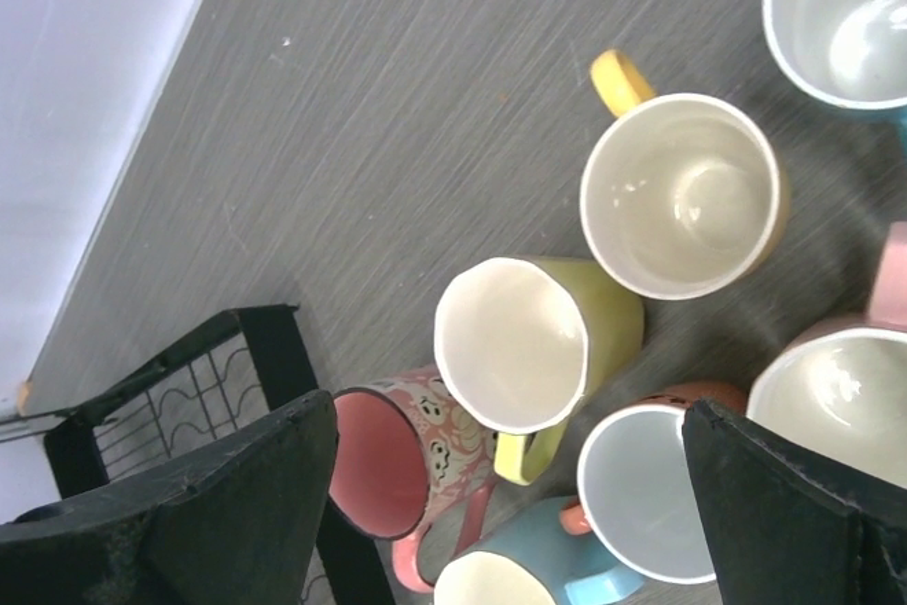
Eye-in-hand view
Operator: Wiping the photo from its right edge toward its left edge, which gets reached sooner, the pink mug at x=417, y=447 or the cup at x=683, y=182?
Robot: the cup
Operator: Should someone behind the camera, looking the same way, grab the cup at x=683, y=182 with their right or left hand to avoid reaching across their body?
Robot: right
